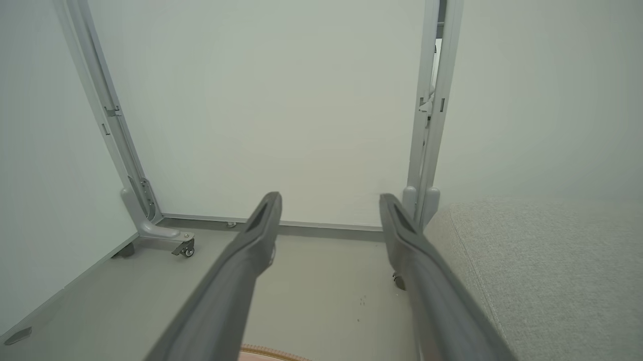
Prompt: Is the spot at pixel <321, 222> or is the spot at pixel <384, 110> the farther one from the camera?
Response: Farther: the spot at pixel <321, 222>

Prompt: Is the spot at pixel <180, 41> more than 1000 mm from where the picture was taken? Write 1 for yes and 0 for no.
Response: 0

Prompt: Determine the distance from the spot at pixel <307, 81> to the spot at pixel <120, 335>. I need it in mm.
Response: Looks like 835 mm.

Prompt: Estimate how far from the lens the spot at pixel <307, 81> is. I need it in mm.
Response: Its depth is about 687 mm.

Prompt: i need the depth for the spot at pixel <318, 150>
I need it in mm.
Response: It's 767 mm away.

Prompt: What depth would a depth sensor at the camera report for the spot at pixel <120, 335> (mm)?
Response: It's roughly 613 mm from the lens.

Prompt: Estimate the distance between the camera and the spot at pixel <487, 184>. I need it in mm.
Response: Maybe 714 mm.

